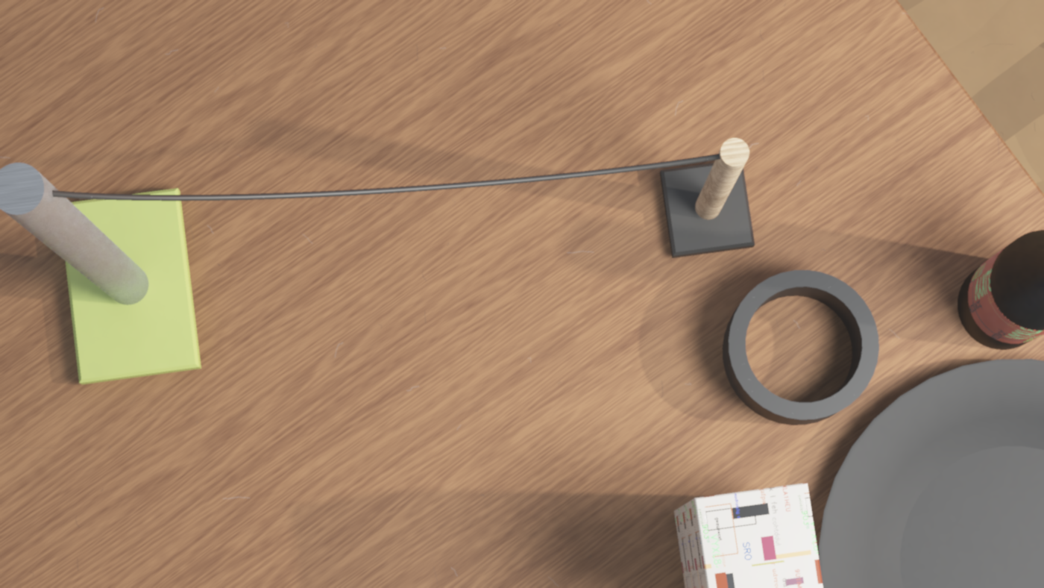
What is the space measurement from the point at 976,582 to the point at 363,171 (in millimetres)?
491

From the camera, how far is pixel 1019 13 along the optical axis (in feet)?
8.700

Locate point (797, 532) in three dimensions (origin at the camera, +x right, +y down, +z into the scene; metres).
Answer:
(0.162, 0.140, 1.470)

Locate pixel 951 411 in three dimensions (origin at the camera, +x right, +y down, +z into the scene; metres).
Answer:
(0.284, 0.078, 1.649)

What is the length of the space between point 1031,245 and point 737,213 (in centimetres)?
22.5

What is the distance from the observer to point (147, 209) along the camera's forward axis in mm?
1664

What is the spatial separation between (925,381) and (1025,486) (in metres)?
0.098

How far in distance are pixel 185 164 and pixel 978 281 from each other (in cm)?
53.3

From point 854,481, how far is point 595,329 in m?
0.199

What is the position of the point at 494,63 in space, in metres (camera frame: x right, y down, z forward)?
(-0.019, -0.157, 1.694)

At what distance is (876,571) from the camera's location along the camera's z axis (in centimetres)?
164.0

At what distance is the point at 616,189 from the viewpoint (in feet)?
5.522

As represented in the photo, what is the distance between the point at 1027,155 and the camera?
263.2 centimetres

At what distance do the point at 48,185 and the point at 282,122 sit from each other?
40.0 cm

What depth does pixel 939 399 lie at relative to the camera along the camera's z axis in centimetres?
164.5

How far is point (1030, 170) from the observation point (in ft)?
8.629

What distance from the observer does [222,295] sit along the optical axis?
1673 mm

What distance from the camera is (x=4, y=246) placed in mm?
1676
